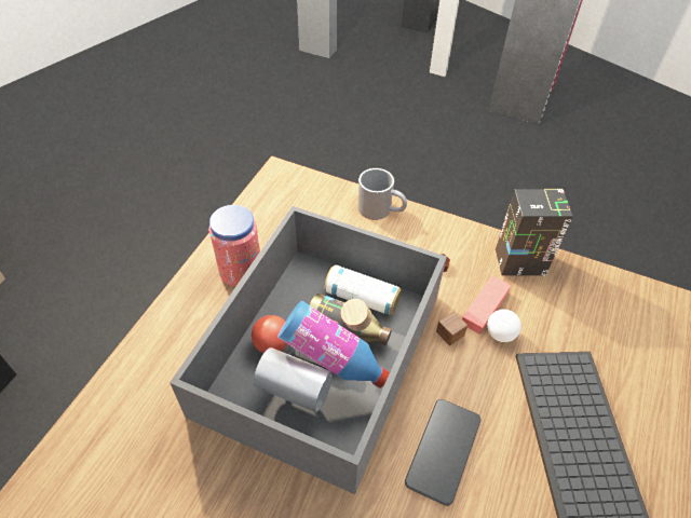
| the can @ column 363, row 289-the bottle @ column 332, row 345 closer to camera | The bottle. |
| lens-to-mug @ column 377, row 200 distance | 120.6 cm. |
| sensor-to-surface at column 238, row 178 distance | 267.2 cm. |
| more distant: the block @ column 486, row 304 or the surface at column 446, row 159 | The surface at column 446, row 159. |
